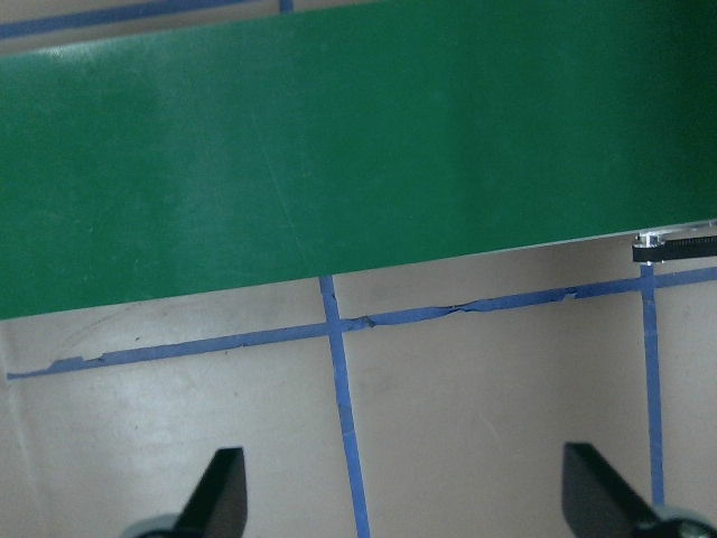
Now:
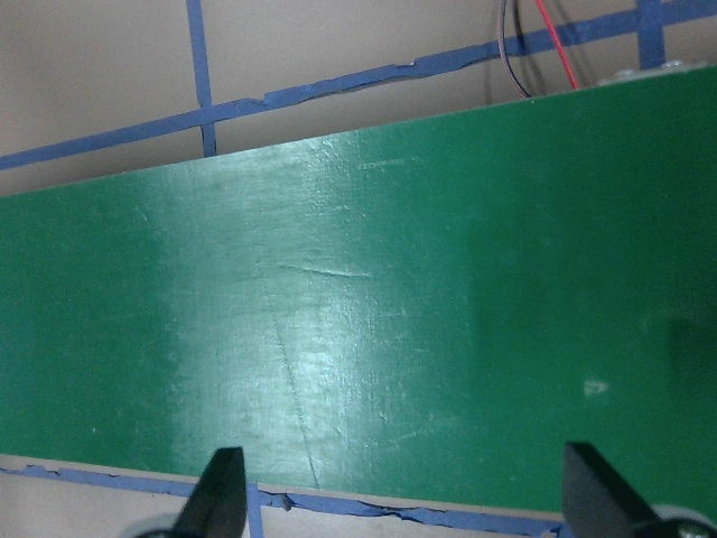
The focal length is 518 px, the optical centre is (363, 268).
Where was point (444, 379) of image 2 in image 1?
[557, 158]
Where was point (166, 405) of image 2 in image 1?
[324, 216]
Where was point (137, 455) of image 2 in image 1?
[294, 267]
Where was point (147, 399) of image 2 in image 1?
[304, 215]
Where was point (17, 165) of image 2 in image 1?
[38, 32]
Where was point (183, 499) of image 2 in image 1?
[258, 348]
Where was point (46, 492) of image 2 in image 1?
[80, 387]
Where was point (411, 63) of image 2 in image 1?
out of view
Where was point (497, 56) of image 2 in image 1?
out of view
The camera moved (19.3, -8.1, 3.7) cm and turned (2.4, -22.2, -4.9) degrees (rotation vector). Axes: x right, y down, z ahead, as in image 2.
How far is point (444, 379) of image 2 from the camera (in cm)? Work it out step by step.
In image 1: (557, 158)
Lens distortion: small
Without the rotation = (557, 158) rotated by (-2.4, 22.2, 4.9) degrees = (849, 185)
Shift in x = 849 - 444 = 405 px
Pixels from centre = 849 - 363 = 486 px
Depth = (focal length * move right - pixels from centre * move ahead) / shift = (518 * 19.3 - 486 * 3.7) / 405 = (9997.4 - 1798.2) / 405 = 8199.2 / 405 = 20.2 cm
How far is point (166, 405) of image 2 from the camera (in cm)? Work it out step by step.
In image 1: (324, 216)
Lens distortion: small
Without the rotation = (324, 216) rotated by (-2.4, 22.2, 4.9) degrees = (534, 242)
Shift in x = 534 - 166 = 368 px
Pixels from centre = 534 - 363 = 171 px
Depth = (focal length * move right - pixels from centre * move ahead) / shift = (518 * 19.3 - 171 * 3.7) / 368 = (9997.4 - 632.7) / 368 = 9364.7 / 368 = 25.4 cm
